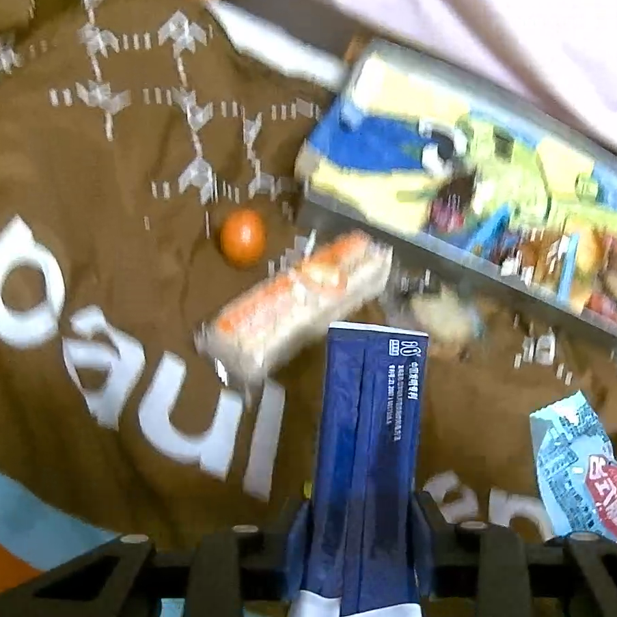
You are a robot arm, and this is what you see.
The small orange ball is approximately 3.0 centimeters in width.
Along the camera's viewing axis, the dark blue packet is 15.1 centimeters out.
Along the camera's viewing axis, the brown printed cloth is 19.3 centimeters out.
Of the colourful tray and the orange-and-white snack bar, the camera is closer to the orange-and-white snack bar.
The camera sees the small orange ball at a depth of 29.9 centimeters.
